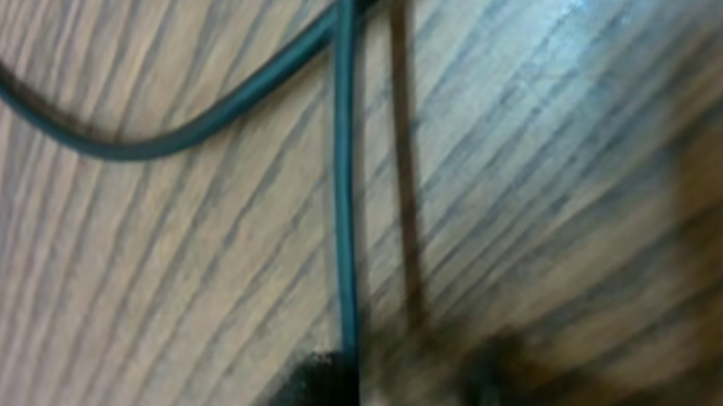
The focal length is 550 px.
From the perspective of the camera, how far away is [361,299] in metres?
0.11

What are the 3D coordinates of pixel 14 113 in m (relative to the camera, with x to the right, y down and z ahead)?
(-0.093, -0.024, 0.155)

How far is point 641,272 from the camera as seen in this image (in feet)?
0.26

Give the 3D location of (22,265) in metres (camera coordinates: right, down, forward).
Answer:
(-0.099, 0.018, 0.170)

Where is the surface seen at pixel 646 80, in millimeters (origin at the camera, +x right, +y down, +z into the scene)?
(40, -17, 73)

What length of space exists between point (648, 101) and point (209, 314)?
10.4cm

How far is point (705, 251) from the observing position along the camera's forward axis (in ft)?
0.24

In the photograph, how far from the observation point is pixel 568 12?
0.249 ft

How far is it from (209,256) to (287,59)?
2.04 inches

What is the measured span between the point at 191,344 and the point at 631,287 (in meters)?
0.10

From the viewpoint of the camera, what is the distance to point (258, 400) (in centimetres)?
13.0

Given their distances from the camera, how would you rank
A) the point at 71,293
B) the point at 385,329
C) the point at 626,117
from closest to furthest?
the point at 626,117 → the point at 385,329 → the point at 71,293

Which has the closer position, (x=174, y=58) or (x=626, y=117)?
(x=626, y=117)

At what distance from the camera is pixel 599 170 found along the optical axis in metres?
0.08

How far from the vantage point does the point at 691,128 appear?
71 mm

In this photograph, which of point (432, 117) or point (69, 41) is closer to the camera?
point (432, 117)

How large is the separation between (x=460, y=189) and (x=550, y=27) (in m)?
0.03

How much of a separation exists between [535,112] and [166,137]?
0.08m

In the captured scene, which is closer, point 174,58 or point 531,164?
point 531,164

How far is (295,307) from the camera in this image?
11.8 centimetres

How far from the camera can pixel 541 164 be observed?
0.274 ft

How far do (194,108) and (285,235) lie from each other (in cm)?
3.4

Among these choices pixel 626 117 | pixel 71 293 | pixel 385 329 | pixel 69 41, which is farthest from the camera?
pixel 71 293
